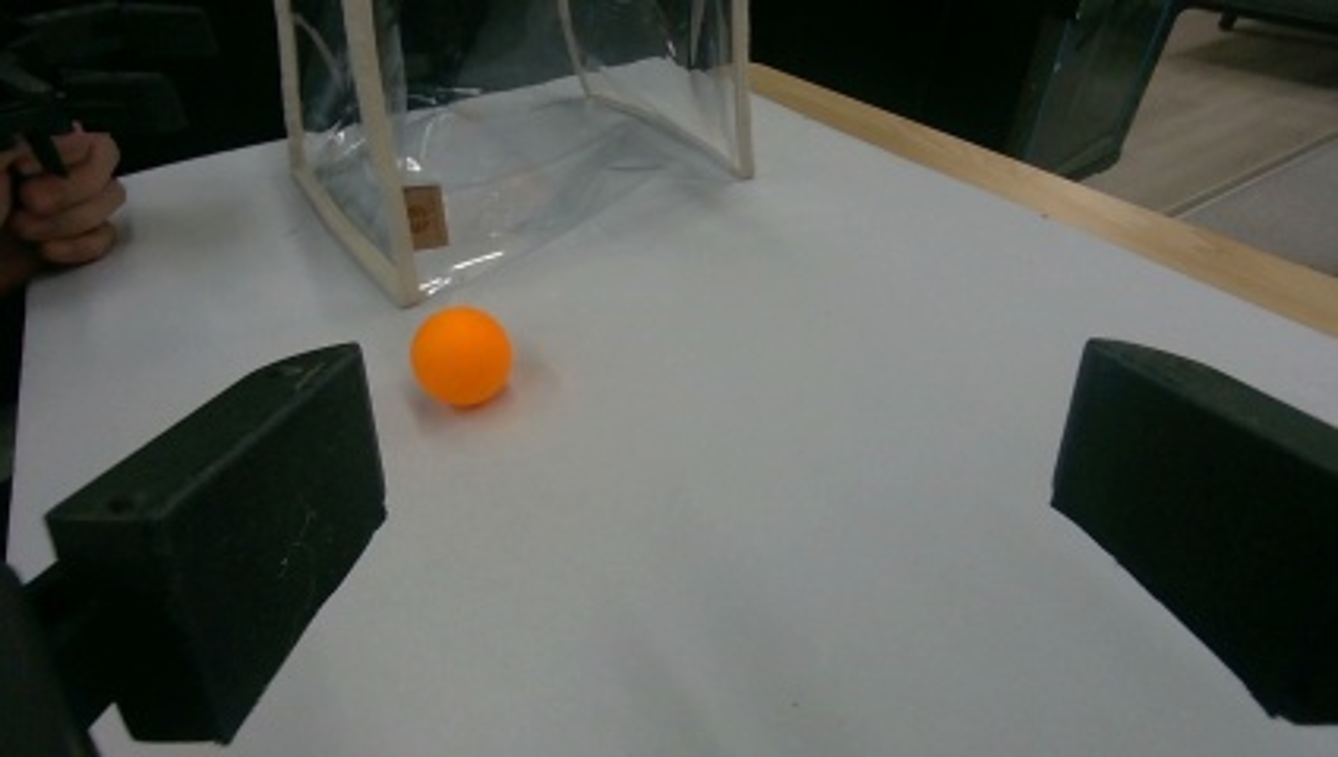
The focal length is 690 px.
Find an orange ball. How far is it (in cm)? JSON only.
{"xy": [462, 345], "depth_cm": 26.8}
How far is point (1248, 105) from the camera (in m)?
2.340
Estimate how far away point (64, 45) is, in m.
0.339
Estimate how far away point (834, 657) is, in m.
0.202
